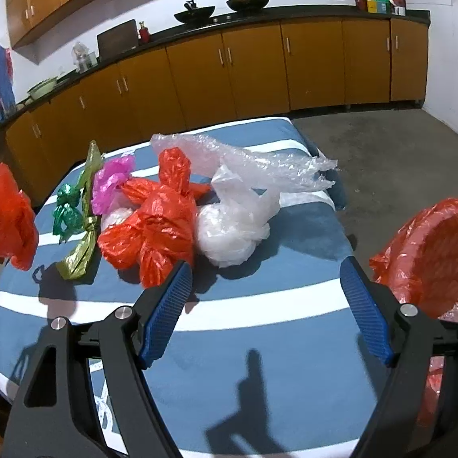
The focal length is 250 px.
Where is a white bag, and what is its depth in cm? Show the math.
Location: (230, 229)
Opposite edges: (215, 265), (249, 186)
Span in the image = √((249 - 215)² + (265 - 186)²) = 86 px
Real span ≈ 7.4 cm
Depth = focal length × real span / span in the image = 250 × 7.4 / 86 = 21.5 cm
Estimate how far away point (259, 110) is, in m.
1.667
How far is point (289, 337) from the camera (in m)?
0.162
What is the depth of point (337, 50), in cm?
141.0
